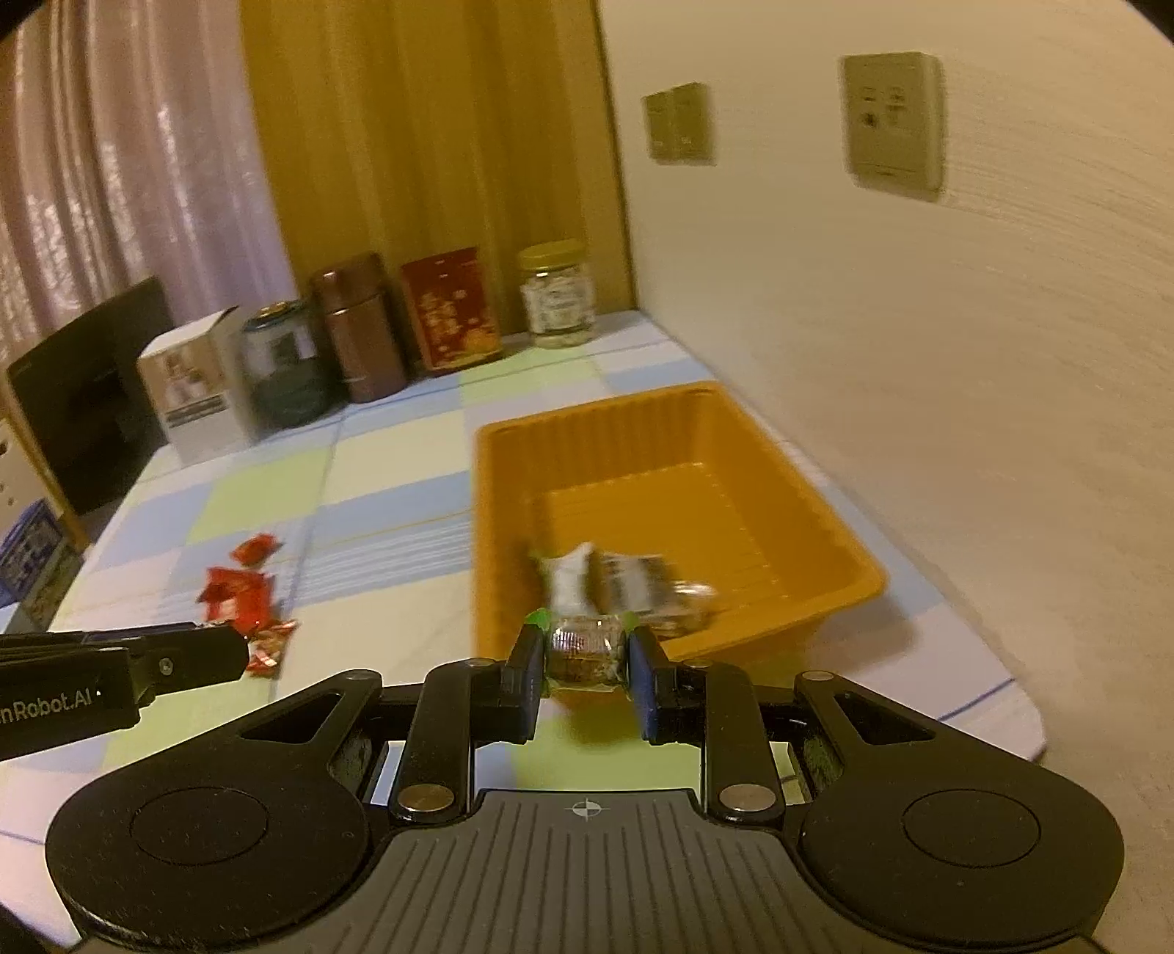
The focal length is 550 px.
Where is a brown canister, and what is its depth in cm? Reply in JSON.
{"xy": [348, 289], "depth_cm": 63.5}
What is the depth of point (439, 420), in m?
0.631
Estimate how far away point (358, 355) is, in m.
0.681
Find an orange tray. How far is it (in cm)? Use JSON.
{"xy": [670, 472], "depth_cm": 47.4}
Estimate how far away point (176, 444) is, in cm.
63.9
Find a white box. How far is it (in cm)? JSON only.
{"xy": [193, 372], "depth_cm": 59.1}
